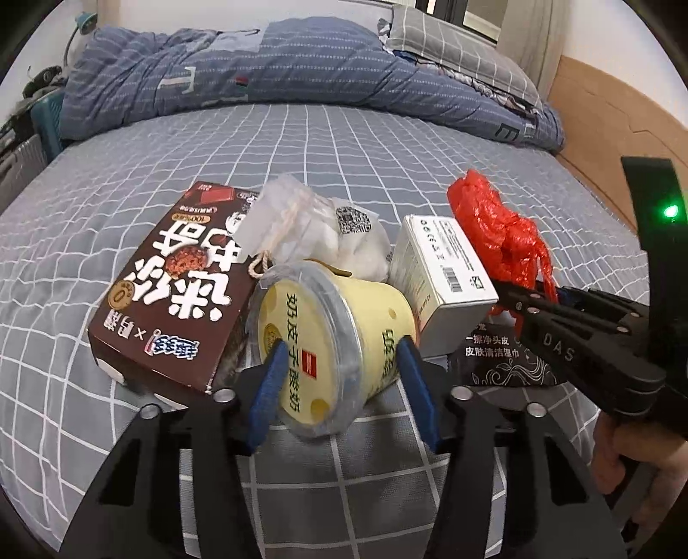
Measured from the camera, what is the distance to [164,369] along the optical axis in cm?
10.1

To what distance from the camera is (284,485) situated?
0.108 m

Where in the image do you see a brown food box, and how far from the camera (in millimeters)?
(172, 293), 125 millimeters

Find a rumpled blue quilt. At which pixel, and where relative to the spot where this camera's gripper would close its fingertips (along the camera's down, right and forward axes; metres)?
(258, 69), offset (-0.606, -0.221, 0.382)

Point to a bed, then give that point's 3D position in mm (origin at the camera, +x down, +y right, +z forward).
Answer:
[430,172], at (-182, 148, 396)

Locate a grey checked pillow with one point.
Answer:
(465,43)

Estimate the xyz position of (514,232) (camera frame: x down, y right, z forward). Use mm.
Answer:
(-35, 123, 156)

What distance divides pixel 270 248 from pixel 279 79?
0.671m

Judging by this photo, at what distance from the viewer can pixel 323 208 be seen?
6.94 inches

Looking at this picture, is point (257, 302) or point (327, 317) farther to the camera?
point (257, 302)

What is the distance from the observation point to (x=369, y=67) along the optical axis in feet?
1.833

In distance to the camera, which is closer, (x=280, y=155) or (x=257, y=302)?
(x=257, y=302)

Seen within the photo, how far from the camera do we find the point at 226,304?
12.9cm

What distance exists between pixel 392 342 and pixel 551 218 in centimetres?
46.8

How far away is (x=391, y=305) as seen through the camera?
0.406 feet

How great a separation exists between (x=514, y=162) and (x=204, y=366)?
0.862 metres

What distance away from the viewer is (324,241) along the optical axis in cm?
16.7

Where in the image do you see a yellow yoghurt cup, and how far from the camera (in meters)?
(340, 340), 0.097 meters

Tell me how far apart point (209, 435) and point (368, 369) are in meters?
0.064

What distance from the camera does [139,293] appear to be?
0.119 meters

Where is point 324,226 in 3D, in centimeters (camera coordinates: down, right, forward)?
(-3.6, -1.1, 16.9)

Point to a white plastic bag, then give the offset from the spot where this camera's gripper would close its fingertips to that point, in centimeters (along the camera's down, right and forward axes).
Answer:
(327, 232), offset (-6.7, -0.9, 3.8)

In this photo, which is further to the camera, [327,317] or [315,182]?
[315,182]
